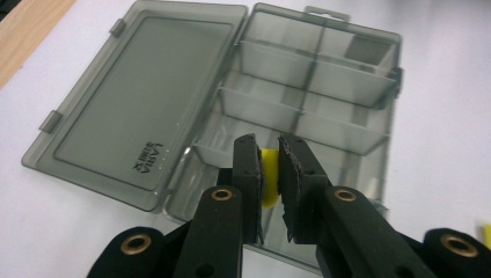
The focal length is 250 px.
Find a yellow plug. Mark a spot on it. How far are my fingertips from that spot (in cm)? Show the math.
Where the fingertips would meet: pixel (267, 155), depth ≈ 11.4 cm
Yellow plug: pixel (268, 153), depth ≈ 10.4 cm
Ahead = object depth − fingertip depth = 10.4 − 11.4 = -1.0 cm
Right of the fingertips ≈ 0.0 cm
Down from the fingertips ≈ -0.2 cm
Distance = √(ahead² + right² + down²) = √((-1.0)² + 0.0² + (-0.2)²) = 1.0 cm
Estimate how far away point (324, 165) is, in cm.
20.8
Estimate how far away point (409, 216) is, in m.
0.195
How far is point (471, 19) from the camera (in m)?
0.271
